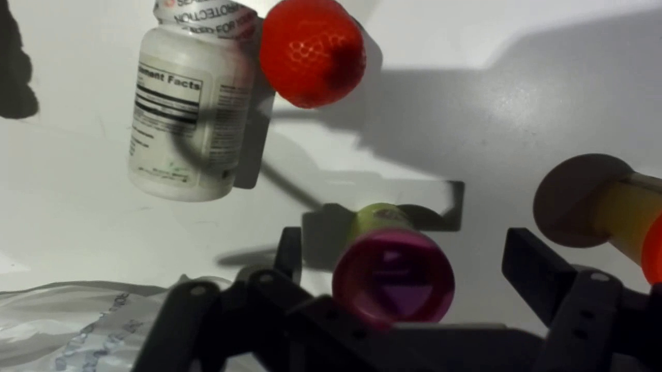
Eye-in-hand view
Comparing the spot at (278, 176) with the spot at (115, 350), the nearer to the camera is the spot at (115, 350).
Comparing the spot at (529, 90) with the spot at (125, 226), the nearer to the camera is the spot at (529, 90).
Comparing the spot at (487, 61) with the spot at (204, 92), the nearer to the camera is the spot at (204, 92).
The range from the camera to the spot at (354, 208) is 20.6 cm.
The vector from the spot at (487, 61) to the spot at (354, 208) has a length of 9.8 cm.
